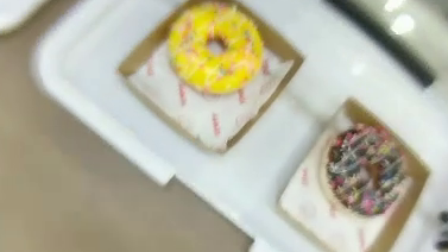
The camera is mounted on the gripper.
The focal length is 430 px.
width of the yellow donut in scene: 3.7 inches
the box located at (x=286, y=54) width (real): 5.3 inches
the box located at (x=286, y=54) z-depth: 17.1 inches
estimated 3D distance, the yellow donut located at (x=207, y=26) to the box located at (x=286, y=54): 3.5 inches
